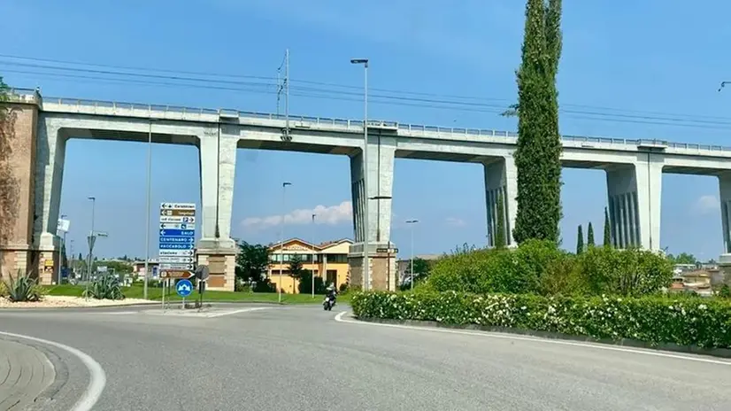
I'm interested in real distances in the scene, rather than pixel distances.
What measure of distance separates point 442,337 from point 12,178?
4985cm

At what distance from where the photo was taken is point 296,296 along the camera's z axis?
64062 millimetres

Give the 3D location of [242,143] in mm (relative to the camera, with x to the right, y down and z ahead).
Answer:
(-11329, -5644, 66375)

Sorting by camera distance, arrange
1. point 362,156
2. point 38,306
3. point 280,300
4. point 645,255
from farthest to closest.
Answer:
point 362,156 → point 280,300 → point 38,306 → point 645,255

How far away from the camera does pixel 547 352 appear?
48.7 feet

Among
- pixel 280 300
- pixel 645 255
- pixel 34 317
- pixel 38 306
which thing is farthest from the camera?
pixel 280 300

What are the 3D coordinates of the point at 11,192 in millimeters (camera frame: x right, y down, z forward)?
(-28405, -1028, 57969)

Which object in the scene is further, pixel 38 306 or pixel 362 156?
pixel 362 156

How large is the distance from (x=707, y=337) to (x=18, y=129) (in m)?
56.2

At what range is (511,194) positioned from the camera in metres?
71.9

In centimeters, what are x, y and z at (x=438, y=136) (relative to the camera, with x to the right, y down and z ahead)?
(706, -663, 6994)

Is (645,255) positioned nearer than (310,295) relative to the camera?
Yes

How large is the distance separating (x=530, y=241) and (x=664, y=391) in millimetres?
17532

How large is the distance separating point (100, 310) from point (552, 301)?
24.2m

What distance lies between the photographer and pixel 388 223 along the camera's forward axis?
6900 cm

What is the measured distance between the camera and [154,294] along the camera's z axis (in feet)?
184

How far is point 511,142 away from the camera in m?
72.1

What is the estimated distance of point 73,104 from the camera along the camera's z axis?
6075cm

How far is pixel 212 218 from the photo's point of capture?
64312mm

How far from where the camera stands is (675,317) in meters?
15.5

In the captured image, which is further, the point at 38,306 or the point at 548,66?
the point at 38,306

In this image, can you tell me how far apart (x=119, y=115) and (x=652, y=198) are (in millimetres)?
53851

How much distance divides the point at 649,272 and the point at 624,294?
1078 mm
